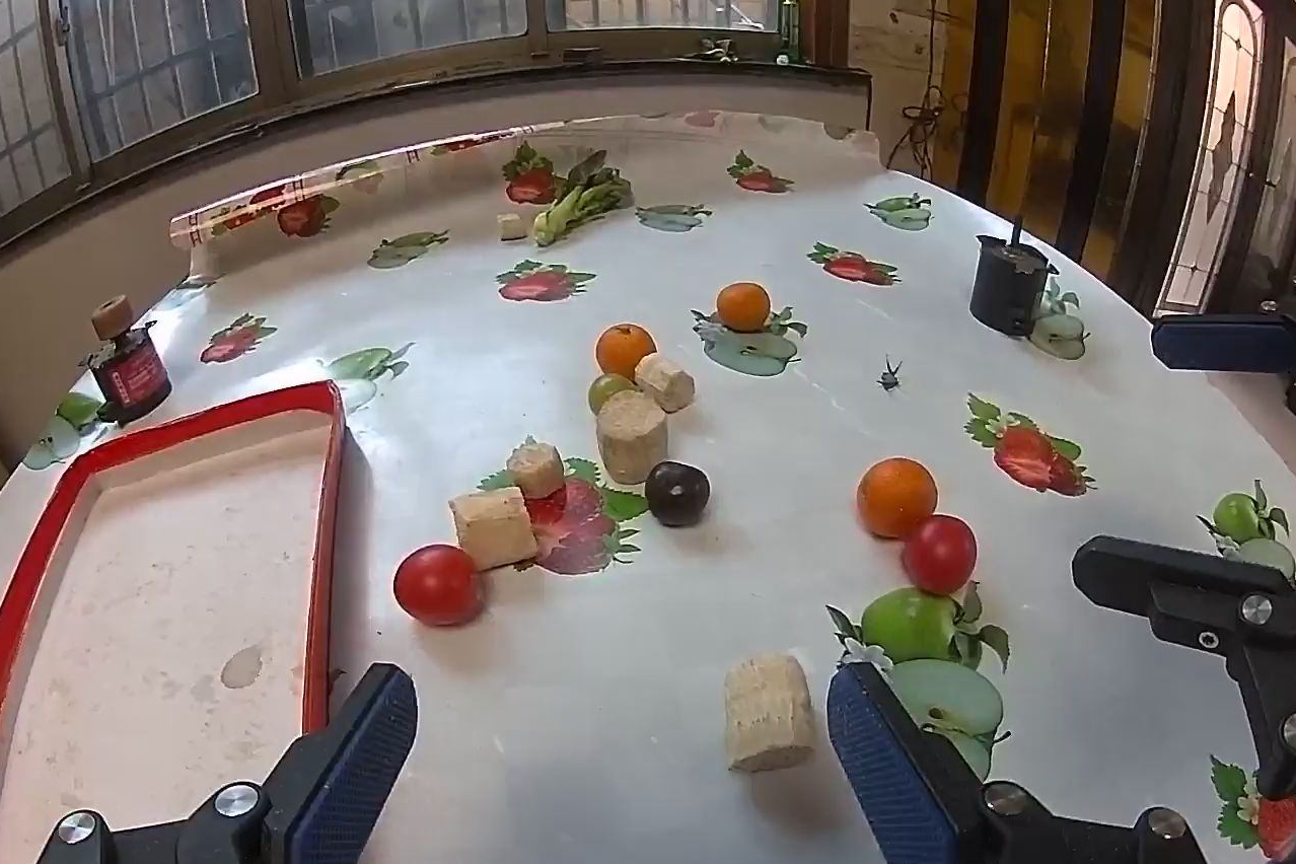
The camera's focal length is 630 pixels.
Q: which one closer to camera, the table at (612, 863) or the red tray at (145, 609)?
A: The table
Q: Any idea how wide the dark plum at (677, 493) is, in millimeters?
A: Around 29 mm
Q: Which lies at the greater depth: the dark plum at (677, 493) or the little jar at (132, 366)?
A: The little jar
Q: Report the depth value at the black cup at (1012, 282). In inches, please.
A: Around 14.9 in
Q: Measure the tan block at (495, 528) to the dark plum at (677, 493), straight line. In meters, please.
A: Around 0.078 m
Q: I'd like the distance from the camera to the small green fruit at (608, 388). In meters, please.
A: Around 0.319 m
